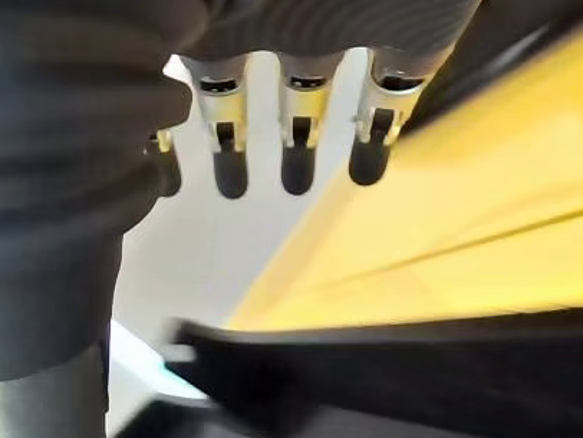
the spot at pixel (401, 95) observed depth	0.13 metres
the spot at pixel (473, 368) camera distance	0.15 metres
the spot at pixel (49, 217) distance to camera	0.06 metres
